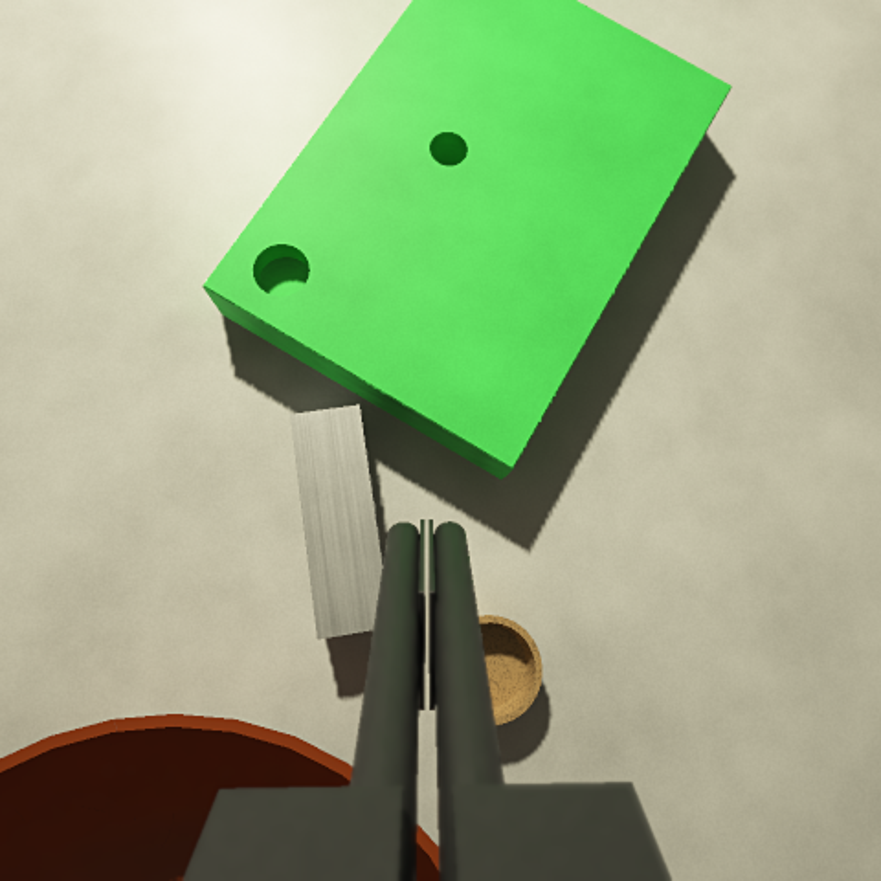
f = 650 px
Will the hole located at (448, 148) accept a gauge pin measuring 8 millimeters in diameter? yes
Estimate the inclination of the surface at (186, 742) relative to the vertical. 32 degrees
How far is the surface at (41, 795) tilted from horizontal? 52 degrees
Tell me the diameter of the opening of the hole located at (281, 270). 18 millimeters
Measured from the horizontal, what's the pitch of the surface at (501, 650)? 0 degrees
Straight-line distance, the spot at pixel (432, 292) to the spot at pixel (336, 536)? 83 millimeters
